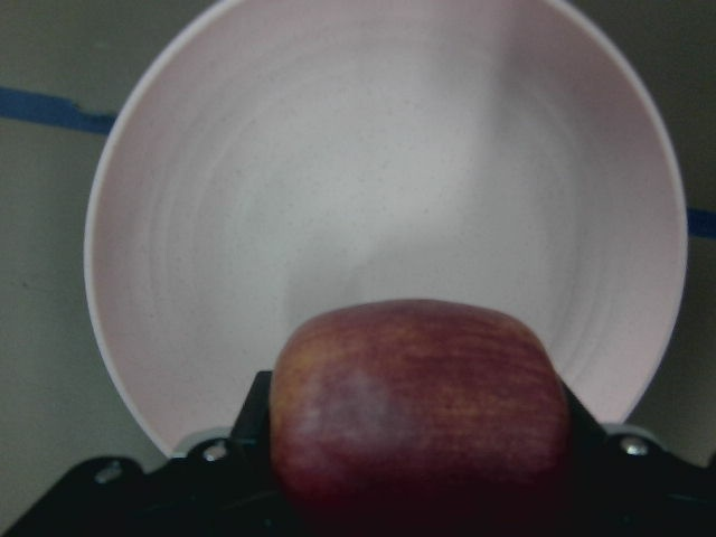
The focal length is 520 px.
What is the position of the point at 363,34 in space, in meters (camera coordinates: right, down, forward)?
(-0.001, -0.074, 0.167)

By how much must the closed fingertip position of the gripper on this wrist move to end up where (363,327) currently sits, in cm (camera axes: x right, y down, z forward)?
(-1.2, -2.4, -3.0)

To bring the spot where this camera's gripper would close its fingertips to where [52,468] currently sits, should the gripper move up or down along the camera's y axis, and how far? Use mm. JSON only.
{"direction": "down", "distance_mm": 45}

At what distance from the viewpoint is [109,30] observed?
17.4cm

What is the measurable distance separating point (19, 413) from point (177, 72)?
0.152m

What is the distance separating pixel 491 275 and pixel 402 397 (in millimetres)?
96

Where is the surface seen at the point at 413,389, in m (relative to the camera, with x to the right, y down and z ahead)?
(0.010, 0.027, 0.117)

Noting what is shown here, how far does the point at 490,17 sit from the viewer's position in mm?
162

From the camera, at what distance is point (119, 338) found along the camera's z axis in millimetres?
176

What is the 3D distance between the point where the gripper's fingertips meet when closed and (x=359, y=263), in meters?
0.055

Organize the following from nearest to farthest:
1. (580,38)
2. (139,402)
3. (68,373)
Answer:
(580,38)
(139,402)
(68,373)

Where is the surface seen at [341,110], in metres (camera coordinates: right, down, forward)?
(-0.009, -0.054, 0.179)

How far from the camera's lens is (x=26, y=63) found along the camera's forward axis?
0.176m

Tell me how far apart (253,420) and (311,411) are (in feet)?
0.043

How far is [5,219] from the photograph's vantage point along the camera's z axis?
0.189m

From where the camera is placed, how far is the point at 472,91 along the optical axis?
17.8 cm

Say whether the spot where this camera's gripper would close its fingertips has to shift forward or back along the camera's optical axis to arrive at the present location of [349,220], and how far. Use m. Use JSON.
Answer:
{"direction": "forward", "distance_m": 0.031}

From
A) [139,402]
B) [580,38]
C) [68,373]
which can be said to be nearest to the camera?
[580,38]

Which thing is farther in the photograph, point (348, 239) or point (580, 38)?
point (348, 239)

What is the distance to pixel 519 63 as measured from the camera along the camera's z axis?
0.560 feet

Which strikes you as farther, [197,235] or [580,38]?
[197,235]

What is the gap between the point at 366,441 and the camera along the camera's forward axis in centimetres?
11.2

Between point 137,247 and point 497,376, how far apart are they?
126 mm

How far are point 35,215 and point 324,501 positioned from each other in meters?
0.152

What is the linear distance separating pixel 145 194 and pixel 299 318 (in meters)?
0.069

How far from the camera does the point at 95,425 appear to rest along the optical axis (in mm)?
211
